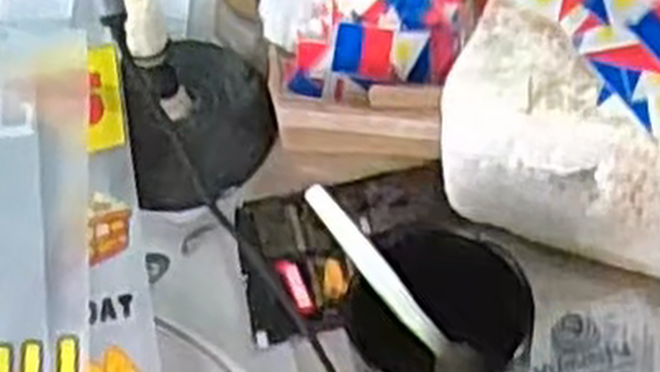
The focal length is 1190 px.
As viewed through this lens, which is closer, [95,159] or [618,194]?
[618,194]

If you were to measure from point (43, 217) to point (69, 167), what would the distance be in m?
0.033

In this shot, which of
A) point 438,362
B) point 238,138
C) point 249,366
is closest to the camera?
point 438,362

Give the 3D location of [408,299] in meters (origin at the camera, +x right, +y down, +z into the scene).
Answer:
(0.035, 0.050, 0.526)

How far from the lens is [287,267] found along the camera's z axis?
0.625 meters

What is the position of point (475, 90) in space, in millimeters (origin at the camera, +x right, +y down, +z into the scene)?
(66, -43, 541)

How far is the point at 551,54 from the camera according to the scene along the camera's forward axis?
0.544m

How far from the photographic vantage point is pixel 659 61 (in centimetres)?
53.1

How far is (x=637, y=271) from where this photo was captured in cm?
60.1

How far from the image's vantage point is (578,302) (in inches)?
23.79

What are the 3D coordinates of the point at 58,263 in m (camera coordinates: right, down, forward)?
(-0.136, 0.039, 0.604)

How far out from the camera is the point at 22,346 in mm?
581

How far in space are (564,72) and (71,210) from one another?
26.2cm

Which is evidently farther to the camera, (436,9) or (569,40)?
(436,9)

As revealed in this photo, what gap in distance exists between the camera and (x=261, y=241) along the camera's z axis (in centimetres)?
64.3

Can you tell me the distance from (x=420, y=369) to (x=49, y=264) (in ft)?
0.647

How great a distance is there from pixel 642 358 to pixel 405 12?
22.8 cm

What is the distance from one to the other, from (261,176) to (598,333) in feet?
0.675

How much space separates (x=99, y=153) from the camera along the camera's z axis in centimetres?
64.8

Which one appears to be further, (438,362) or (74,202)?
(74,202)

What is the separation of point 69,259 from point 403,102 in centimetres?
18.8

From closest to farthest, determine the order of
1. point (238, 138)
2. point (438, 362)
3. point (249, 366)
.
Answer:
point (438, 362) → point (249, 366) → point (238, 138)

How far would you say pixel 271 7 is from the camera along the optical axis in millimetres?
655
